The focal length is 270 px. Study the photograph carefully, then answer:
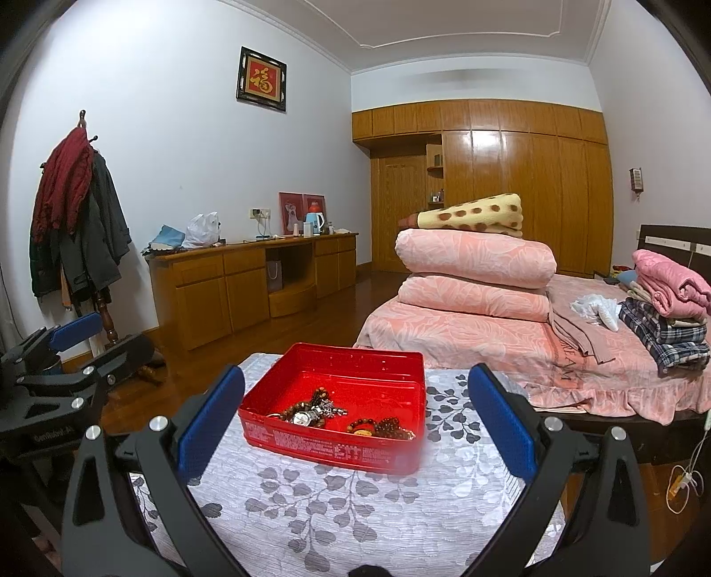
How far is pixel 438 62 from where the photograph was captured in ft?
8.83

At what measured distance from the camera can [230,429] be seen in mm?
354

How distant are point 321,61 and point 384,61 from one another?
3.141 feet

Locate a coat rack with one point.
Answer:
(106, 319)

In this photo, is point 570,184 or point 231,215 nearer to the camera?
point 231,215

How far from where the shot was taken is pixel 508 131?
8.333 ft

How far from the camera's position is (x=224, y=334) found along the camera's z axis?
1700 mm

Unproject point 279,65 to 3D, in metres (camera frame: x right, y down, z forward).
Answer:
(-0.837, -2.447, 2.115)

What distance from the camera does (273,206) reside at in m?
2.51

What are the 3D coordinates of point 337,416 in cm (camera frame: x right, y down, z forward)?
(-3.2, 20.2, 40.6)

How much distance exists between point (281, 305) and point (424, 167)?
2.88 meters

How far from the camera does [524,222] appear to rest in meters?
2.74

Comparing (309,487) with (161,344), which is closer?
(309,487)

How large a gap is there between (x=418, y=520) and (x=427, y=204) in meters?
3.88

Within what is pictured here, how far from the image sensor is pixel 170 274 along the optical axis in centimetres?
134.6

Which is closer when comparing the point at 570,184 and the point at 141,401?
the point at 141,401

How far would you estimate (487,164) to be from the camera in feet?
9.16
